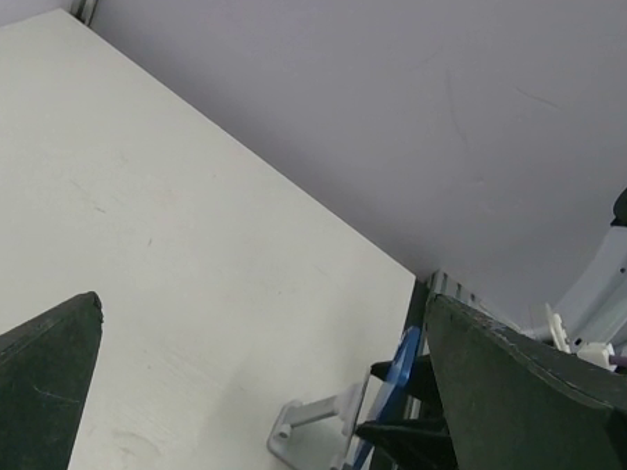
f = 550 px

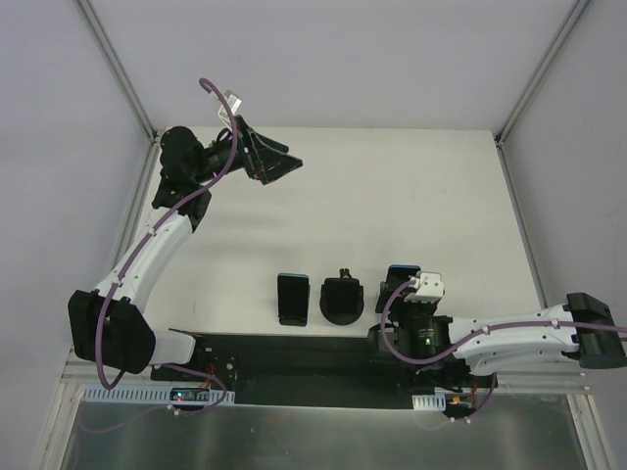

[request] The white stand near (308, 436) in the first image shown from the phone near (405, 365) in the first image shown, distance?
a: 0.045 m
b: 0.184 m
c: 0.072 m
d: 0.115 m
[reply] b
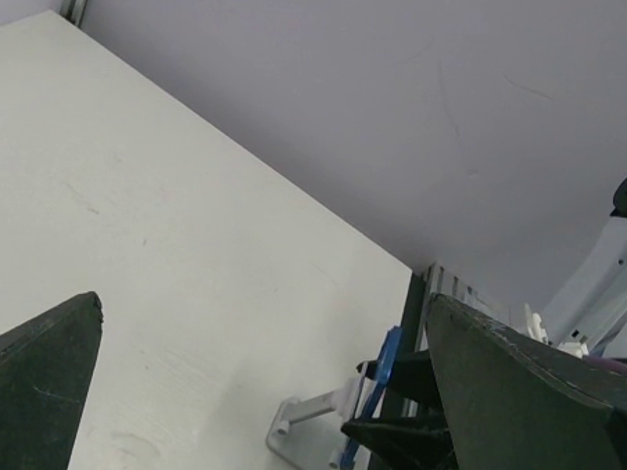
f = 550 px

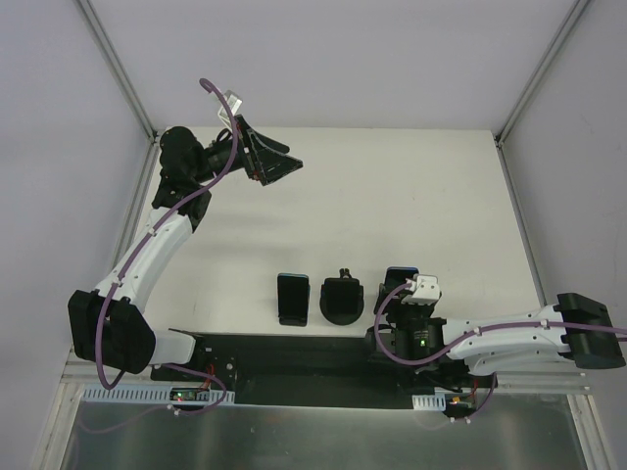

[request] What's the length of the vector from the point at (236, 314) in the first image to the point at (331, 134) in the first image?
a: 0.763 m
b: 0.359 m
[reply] b
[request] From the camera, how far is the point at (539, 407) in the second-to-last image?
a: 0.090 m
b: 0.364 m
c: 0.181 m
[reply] a
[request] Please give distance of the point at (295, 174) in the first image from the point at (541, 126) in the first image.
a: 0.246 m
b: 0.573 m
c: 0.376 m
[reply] c
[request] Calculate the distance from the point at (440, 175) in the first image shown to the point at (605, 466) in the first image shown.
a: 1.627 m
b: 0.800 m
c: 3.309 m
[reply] b
